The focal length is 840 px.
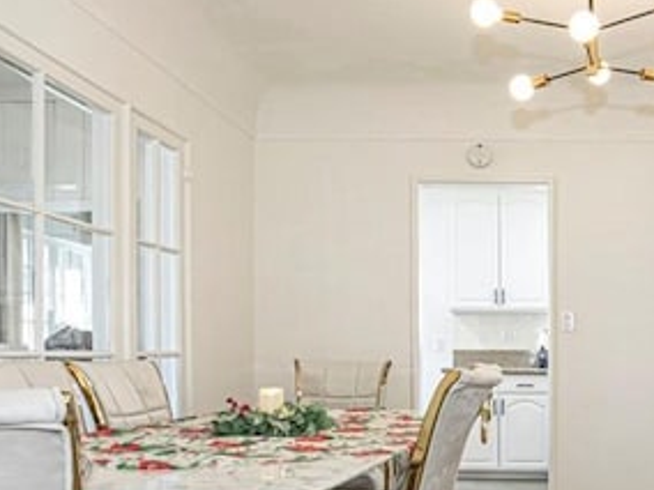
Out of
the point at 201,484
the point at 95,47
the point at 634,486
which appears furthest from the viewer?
the point at 634,486

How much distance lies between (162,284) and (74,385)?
126 centimetres

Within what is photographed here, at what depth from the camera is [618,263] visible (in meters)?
4.50

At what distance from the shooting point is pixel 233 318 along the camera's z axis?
14.7 feet

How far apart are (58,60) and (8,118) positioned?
0.27 metres

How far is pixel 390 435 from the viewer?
2360 millimetres

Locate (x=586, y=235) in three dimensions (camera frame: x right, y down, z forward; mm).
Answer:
(1440, -53, 4547)

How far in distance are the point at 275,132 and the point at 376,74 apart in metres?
0.69

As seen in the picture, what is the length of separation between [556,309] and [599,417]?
2.13 feet

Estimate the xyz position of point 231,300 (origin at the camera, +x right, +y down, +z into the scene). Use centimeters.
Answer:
(-48, 30, 446)

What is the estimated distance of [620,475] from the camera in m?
4.38

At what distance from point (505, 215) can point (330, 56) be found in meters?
2.74

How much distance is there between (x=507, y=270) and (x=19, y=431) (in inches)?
231

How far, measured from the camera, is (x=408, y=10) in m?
3.73

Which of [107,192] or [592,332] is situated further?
[592,332]

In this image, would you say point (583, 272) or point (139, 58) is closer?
point (139, 58)

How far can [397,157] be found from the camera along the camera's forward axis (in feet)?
15.7

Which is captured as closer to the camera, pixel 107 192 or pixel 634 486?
pixel 107 192

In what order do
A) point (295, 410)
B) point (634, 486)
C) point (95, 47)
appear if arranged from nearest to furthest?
point (295, 410) < point (95, 47) < point (634, 486)

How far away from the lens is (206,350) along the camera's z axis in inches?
161

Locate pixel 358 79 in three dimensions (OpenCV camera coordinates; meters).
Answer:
(0.19, -0.89, 4.69)

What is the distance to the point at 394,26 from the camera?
3.91 m

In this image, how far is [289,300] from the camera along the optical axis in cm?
479
